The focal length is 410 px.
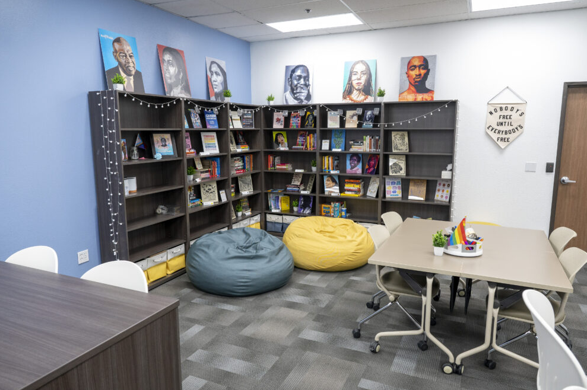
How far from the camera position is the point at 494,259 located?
2.96 m

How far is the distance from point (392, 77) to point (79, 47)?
12.5ft

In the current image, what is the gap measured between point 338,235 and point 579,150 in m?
3.08

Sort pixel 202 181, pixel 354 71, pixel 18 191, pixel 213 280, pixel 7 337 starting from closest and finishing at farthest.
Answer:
pixel 7 337, pixel 18 191, pixel 213 280, pixel 202 181, pixel 354 71

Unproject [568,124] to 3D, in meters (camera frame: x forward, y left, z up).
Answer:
(4.96, -3.32, 0.86)

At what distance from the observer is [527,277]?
8.52ft

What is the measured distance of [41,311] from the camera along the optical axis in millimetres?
1723

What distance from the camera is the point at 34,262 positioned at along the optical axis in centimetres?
255

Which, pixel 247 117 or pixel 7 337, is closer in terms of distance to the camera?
pixel 7 337

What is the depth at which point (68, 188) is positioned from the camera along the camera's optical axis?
3787 mm

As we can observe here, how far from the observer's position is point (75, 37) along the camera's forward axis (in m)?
3.75

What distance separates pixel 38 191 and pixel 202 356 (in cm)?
203

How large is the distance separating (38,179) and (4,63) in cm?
96

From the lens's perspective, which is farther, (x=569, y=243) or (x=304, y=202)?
(x=304, y=202)

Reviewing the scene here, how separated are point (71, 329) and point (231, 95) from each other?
433 centimetres

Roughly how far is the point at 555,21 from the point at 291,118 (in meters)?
3.51

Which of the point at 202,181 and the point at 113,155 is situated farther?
the point at 202,181

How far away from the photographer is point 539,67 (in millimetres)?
4981

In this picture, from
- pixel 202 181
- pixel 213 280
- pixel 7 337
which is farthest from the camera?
pixel 202 181

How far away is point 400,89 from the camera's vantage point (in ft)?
18.3

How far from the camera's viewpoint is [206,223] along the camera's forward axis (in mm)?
5496

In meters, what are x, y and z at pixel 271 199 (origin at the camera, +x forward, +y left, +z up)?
(6.38, 0.34, -0.07)

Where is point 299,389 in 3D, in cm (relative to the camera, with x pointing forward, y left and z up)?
(263, -4, -124)
